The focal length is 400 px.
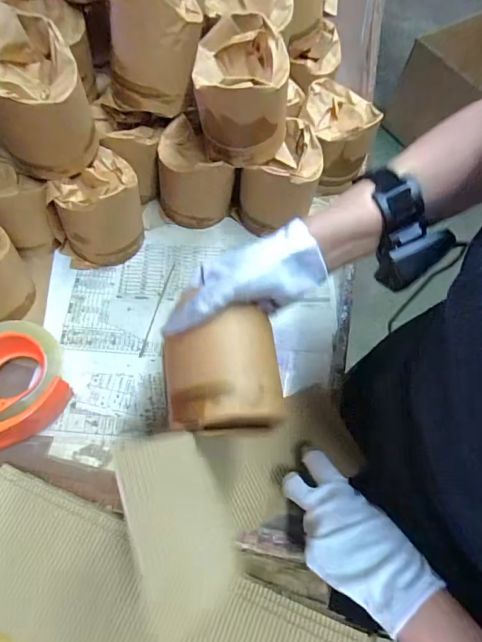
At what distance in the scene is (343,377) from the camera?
0.498m

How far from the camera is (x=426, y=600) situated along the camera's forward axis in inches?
11.84

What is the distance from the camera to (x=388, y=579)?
12.55 inches

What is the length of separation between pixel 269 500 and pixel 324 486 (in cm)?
8.2

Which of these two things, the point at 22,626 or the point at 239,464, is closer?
the point at 22,626

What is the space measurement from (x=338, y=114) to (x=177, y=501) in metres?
0.546

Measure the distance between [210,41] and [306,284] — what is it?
0.306 m

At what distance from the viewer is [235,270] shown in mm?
334

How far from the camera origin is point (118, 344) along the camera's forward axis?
0.490 metres

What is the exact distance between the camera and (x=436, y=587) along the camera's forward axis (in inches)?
12.03

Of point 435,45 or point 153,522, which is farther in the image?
point 435,45

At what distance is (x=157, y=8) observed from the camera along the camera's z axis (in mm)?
435

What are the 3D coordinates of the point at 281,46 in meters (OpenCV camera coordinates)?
(0.042, -0.296, 0.461)

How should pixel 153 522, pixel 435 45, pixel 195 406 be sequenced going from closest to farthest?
pixel 195 406
pixel 153 522
pixel 435 45

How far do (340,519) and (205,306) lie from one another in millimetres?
222

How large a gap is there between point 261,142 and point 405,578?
46.6cm

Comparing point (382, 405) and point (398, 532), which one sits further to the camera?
point (382, 405)

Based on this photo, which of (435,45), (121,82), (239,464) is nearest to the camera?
(239,464)

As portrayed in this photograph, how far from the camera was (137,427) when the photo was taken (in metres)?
0.449

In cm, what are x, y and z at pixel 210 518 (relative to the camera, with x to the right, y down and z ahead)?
(-3.3, 21.3, 41.3)

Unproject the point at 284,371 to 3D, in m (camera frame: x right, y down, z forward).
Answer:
(0.053, 0.064, 0.500)

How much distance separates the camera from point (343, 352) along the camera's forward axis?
520 mm

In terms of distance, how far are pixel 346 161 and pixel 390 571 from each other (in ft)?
1.659
